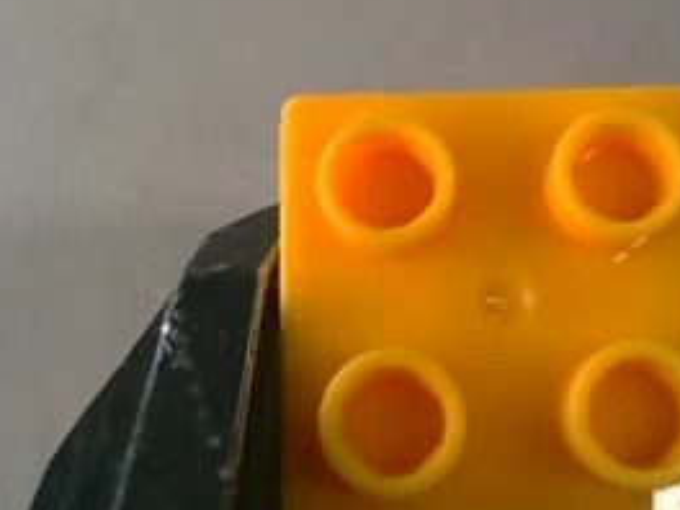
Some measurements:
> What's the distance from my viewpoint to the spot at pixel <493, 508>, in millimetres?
72 millimeters
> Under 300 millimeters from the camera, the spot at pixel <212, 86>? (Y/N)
Y
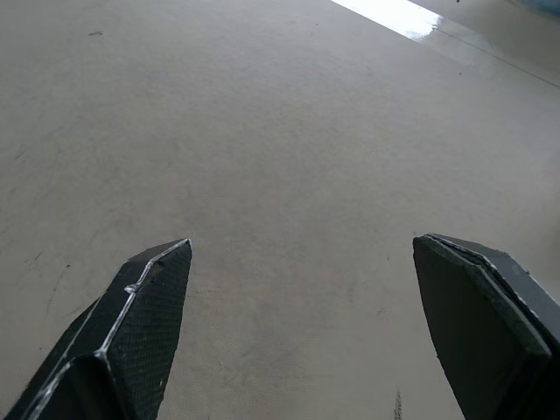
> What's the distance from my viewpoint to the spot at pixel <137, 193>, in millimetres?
171 millimeters
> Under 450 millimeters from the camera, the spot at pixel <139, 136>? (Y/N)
Y
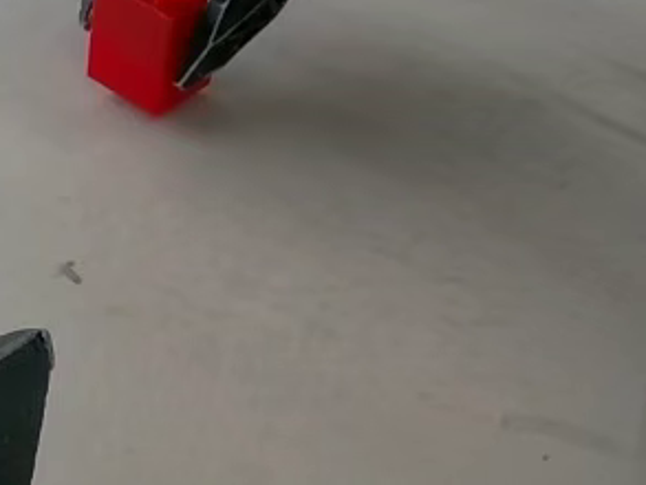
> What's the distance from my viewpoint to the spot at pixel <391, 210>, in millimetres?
276 millimeters
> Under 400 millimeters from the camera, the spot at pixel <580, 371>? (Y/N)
Y
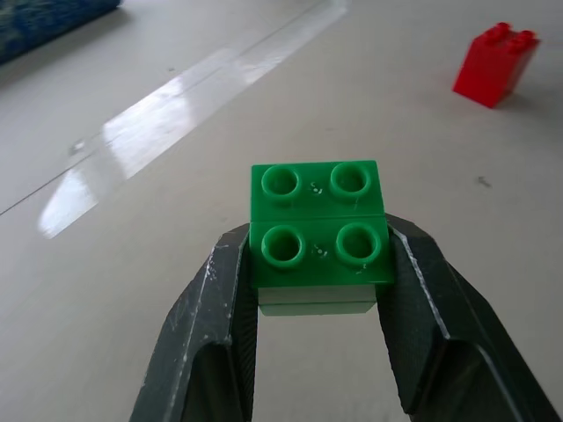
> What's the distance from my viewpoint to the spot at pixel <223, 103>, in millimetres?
256 millimeters
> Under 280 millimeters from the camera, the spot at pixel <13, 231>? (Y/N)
Y
